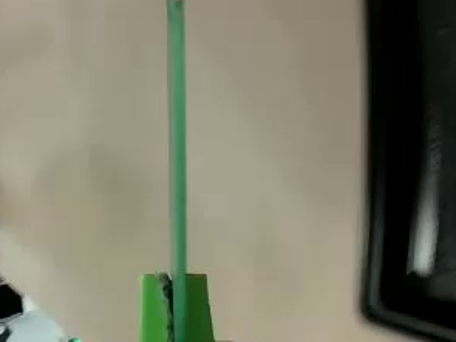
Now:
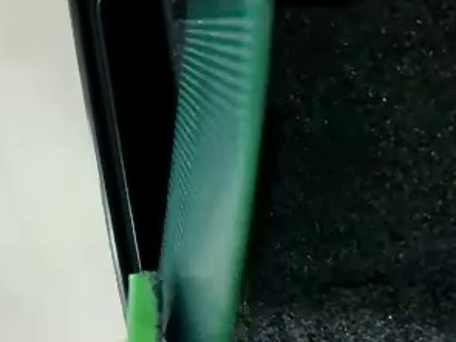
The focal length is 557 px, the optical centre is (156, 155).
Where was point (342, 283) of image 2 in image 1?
out of view
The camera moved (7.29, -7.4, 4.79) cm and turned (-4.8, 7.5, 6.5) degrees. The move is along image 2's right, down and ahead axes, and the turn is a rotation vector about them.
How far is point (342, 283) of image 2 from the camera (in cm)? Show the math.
Match in image 1: out of view, so can't triangulate
Estimated depth ≈ 14.9 cm
